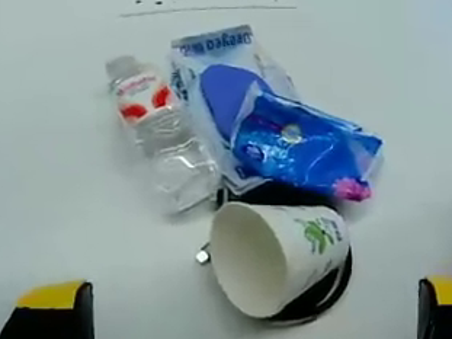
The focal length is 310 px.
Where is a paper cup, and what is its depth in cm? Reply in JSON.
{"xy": [271, 250], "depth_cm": 16.4}
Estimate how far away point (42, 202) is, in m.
0.220
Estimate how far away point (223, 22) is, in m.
0.419
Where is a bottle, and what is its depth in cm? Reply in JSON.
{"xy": [183, 170], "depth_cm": 23.4}
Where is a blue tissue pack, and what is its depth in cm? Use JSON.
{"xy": [287, 141], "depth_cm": 27.0}
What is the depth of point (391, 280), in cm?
24.3
